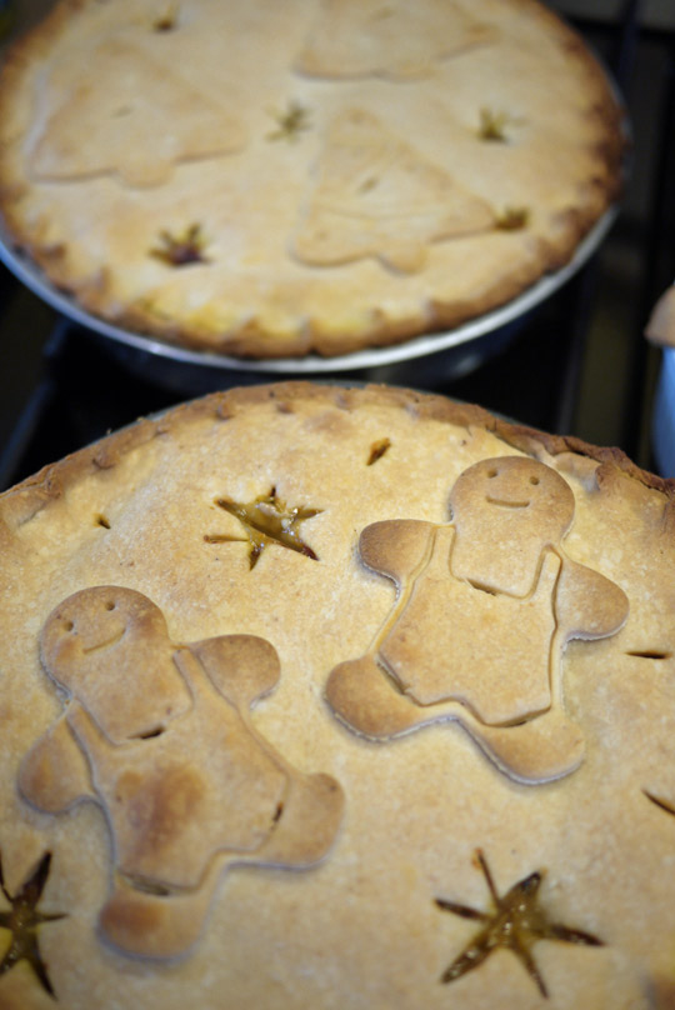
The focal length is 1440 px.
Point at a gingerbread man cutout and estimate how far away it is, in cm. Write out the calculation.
Location: (169, 764)
Edge pixels: (89, 589), (201, 926)
Apparent size = √((201 − 89)² + (926 − 589)²) = 355 px
Real size ≈ 7.9 cm
Depth = focal length × real size / apparent size = 1440 × 7.9 / 355 = 32.0 cm
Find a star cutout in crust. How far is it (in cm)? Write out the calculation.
Location: (510, 926)
Edge pixels: (439, 908), (600, 940)
Apparent size = √((600 − 439)² + (940 − 908)²) = 164 px
Real size ≈ 3.6 cm
Depth = focal length × real size / apparent size = 1440 × 3.6 / 164 = 31.6 cm
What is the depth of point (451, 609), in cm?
34.0
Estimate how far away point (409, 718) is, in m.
0.33
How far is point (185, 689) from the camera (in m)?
0.33
